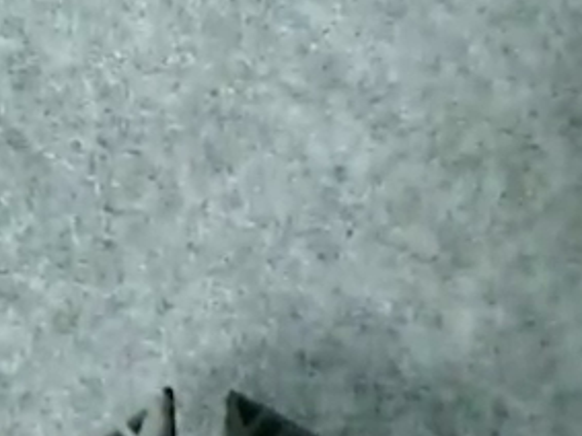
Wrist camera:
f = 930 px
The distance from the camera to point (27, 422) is 142 mm.
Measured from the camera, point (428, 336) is 146 mm away.
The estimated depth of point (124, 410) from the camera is 142 mm.
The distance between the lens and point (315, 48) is 154 mm.
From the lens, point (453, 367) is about 146 mm away.
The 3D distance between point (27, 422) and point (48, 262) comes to 25 mm.
